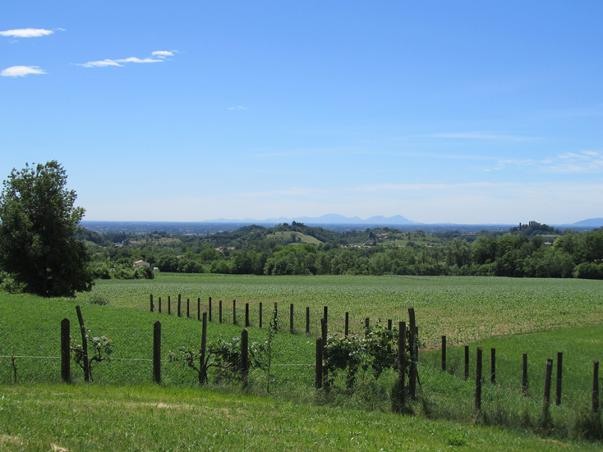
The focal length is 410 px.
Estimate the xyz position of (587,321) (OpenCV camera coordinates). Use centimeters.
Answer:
(1832, 616, 2615)

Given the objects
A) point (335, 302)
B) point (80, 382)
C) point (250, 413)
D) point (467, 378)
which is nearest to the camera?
point (250, 413)

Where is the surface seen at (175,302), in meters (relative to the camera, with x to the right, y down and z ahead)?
(-11.66, 7.09, 37.80)

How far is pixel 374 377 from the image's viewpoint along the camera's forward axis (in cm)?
1005

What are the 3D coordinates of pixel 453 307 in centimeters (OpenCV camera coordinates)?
(1293, 692, 3467)

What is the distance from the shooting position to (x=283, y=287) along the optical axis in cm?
5596

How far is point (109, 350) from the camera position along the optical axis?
10122mm

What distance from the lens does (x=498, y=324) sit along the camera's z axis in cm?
2599

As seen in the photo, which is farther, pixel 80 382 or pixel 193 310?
pixel 193 310

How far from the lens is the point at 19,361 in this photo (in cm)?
1093

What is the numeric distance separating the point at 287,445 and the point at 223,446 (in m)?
0.90

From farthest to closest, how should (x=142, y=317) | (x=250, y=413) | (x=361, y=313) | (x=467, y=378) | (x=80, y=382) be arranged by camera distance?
(x=361, y=313), (x=142, y=317), (x=467, y=378), (x=80, y=382), (x=250, y=413)

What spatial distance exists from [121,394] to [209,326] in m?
12.9

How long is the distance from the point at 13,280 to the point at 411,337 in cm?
4002

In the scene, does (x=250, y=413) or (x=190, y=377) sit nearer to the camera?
(x=250, y=413)

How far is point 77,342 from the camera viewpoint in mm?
10732

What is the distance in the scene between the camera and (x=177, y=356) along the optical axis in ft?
37.4

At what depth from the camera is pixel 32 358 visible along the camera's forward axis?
11.1 metres

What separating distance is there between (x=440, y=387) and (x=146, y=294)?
4263 cm

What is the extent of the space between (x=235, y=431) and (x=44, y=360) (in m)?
7.96

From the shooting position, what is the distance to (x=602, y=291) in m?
44.0

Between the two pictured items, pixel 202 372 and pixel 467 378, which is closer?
pixel 202 372

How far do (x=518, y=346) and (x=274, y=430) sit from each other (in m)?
16.3
